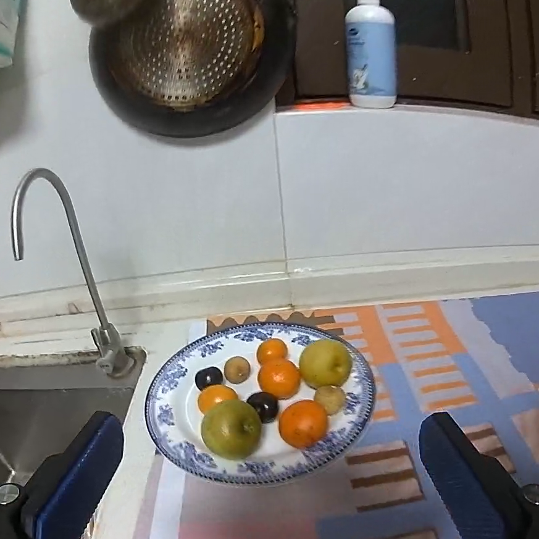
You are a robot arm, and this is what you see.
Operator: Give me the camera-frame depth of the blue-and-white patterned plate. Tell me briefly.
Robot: Its depth is about 33.3 cm.
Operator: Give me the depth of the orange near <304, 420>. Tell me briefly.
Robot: Its depth is about 29.1 cm.
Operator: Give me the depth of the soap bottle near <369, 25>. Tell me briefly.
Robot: Its depth is about 33.2 cm.
